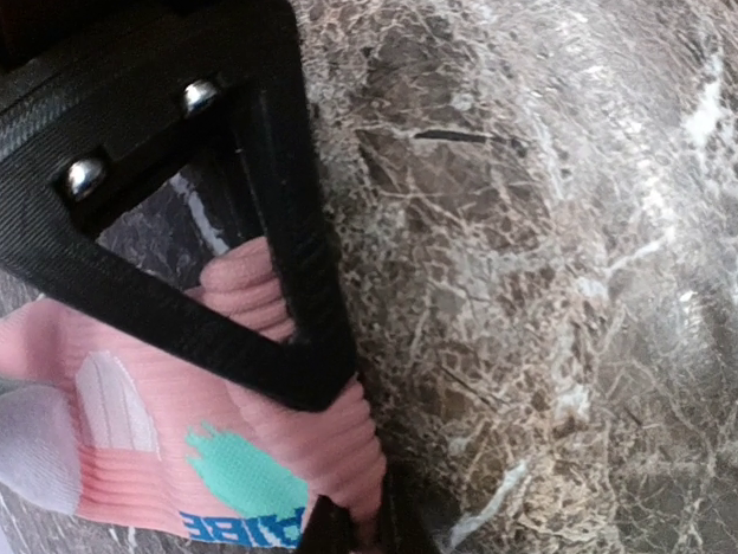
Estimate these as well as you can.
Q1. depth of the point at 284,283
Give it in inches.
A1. approximately 2.9 inches

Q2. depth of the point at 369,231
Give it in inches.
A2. approximately 3.8 inches

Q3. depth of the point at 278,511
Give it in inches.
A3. approximately 3.9 inches

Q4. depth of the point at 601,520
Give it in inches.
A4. approximately 3.1 inches

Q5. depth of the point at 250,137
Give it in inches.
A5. approximately 2.6 inches

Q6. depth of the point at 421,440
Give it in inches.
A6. approximately 3.7 inches

